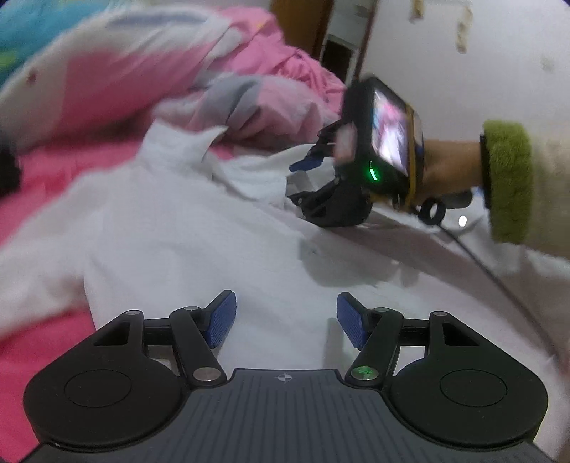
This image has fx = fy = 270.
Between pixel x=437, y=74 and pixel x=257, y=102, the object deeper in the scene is pixel x=437, y=74.
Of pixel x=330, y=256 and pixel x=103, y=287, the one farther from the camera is pixel x=330, y=256.
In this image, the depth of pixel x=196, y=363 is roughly 64 millimeters.
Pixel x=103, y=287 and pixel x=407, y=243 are 278 millimeters apart.
